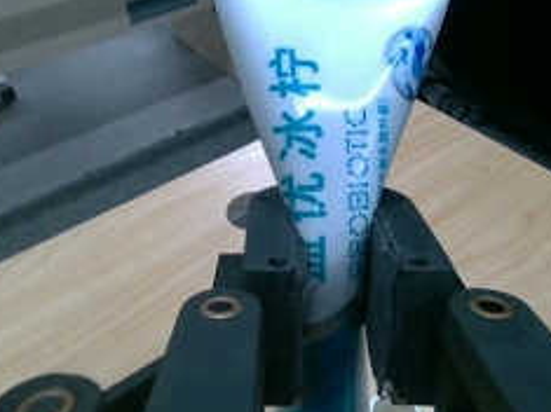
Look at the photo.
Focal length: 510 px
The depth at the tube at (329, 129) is 8 centimetres.
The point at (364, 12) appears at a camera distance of 8 centimetres.
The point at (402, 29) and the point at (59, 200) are 143 centimetres apart.
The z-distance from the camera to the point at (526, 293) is 38 centimetres.
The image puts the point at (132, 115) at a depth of 164 centimetres.
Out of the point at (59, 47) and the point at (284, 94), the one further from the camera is the point at (59, 47).
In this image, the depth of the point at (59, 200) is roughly 138 centimetres.
